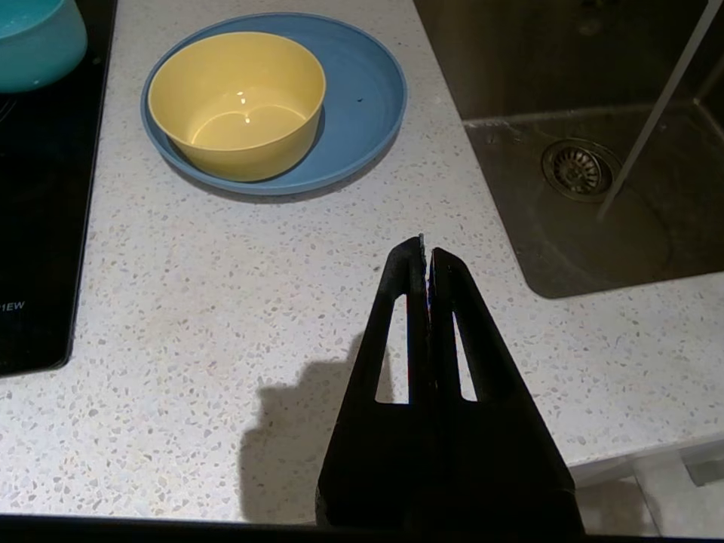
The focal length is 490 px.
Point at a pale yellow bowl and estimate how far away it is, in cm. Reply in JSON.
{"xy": [237, 89], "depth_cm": 37.3}
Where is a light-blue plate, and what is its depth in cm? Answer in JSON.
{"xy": [364, 102], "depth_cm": 38.1}
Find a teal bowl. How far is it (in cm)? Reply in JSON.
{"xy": [9, 44], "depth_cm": 33.7}
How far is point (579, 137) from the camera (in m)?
0.69
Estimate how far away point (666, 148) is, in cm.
68.2
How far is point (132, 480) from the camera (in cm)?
24.9
